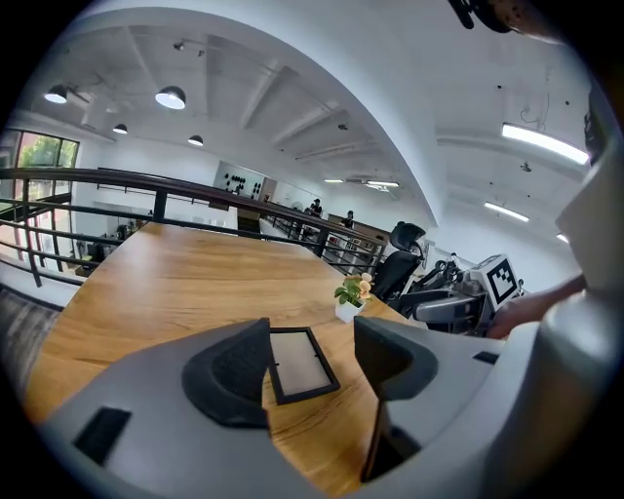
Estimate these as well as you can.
What's the depth to the point at (336,340)?

About 1.1 feet.

What's the depth to the point at (400,162)?

About 5.6 feet.

What's the depth to the point at (390,172)?

About 13.6 feet.

What's the depth to the point at (387,249)?

About 7.5 feet.

What's the depth to the point at (253,148)?

About 15.0 feet.

What's the depth to the point at (406,174)?

About 6.5 feet.

what depth is the point at (210,247) at

About 1.8 feet.

